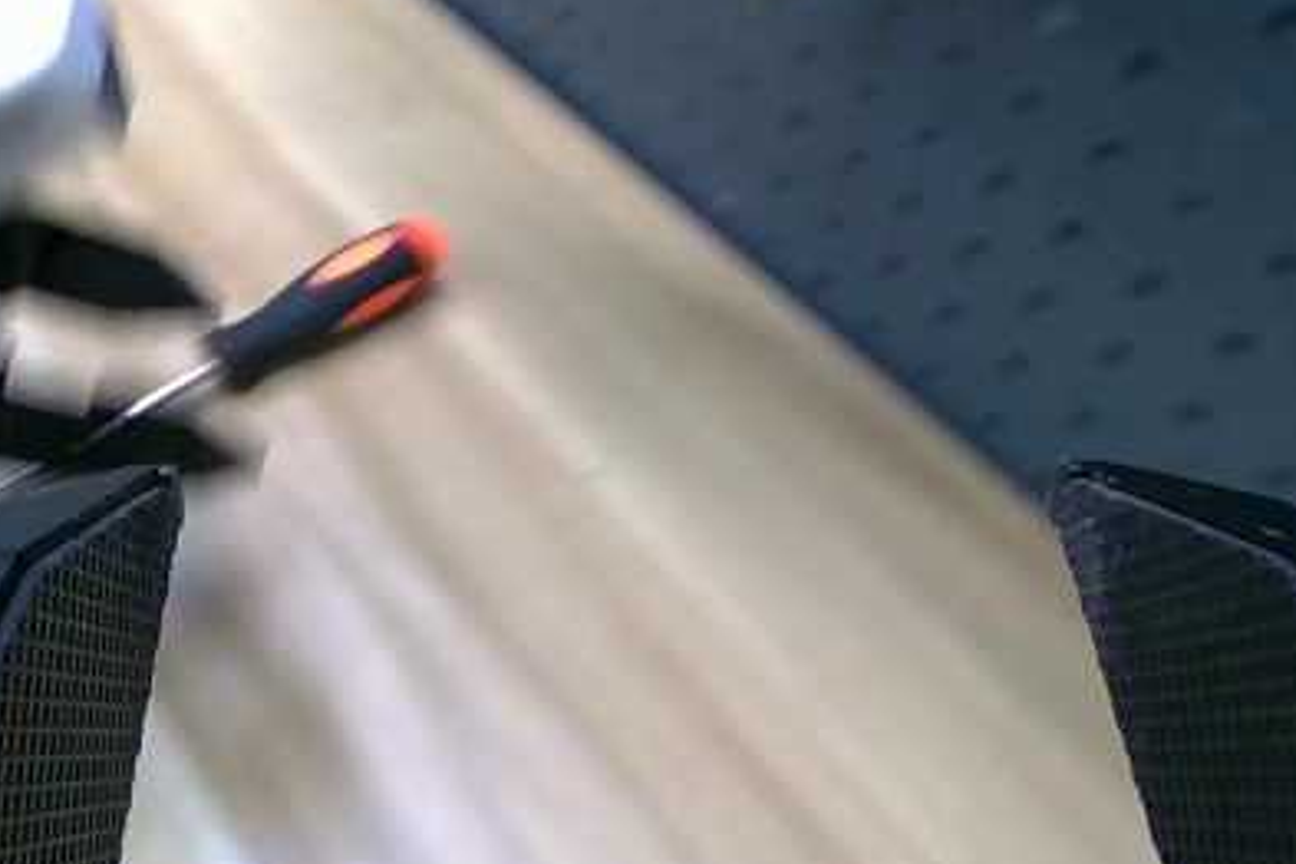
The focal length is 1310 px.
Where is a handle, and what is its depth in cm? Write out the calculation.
Position in the image: (364, 285)
Edge pixels: (215, 358), (448, 242)
Size in pixels = √((448 − 215)² + (358 − 242)²) = 260 px
Real size ≈ 8.9 cm
Distance = focal length × real size / size in pixels = 1310 × 8.9 / 260 = 44.8 cm
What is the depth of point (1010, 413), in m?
0.36
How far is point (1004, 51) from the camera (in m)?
0.30
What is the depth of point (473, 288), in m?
0.44
